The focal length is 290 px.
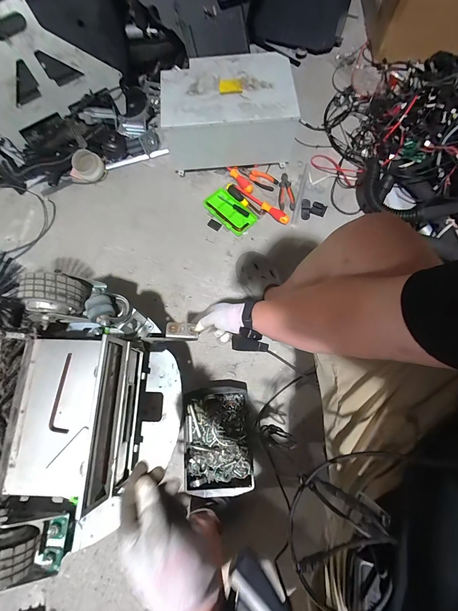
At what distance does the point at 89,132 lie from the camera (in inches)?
41.60

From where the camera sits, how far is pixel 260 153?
1027 millimetres

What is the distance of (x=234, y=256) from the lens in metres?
0.99

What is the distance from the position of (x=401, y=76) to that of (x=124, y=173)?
1169mm

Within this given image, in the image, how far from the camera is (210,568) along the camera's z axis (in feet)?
0.95

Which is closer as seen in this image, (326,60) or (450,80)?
(450,80)

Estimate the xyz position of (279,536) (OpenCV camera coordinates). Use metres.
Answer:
(0.146, 0.671, 0.837)

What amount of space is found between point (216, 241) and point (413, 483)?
2.816 feet

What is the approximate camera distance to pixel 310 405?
82.6cm

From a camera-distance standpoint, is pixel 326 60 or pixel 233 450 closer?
pixel 233 450

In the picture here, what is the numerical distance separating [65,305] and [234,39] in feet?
3.64

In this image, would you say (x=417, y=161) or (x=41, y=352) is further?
(x=417, y=161)

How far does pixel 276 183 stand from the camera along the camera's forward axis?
3.449 ft

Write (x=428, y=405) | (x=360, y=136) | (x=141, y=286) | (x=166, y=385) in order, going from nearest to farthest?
(x=428, y=405)
(x=166, y=385)
(x=141, y=286)
(x=360, y=136)

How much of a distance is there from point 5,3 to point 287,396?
1.40 m

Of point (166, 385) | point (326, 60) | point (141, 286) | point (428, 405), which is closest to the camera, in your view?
point (428, 405)

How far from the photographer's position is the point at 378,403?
0.38 m

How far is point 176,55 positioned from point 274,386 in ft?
4.18

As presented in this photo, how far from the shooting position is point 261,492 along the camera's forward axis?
76.8 cm

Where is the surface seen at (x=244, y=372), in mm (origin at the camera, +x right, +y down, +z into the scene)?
(47, 200, 857)

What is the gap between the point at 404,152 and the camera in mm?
993

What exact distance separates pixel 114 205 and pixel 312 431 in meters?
1.01

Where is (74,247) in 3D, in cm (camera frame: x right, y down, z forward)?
(-54.6, -20.6, 101.9)
